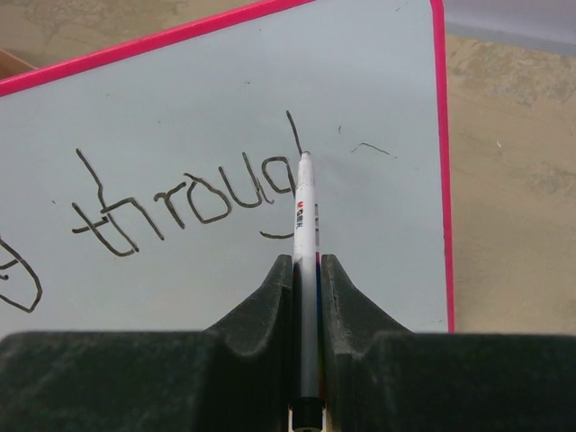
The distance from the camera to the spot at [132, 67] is 18.1 cm.
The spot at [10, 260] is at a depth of 22.3 cm.
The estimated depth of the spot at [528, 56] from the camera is 45.6 cm.
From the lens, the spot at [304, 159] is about 19.4 cm away.
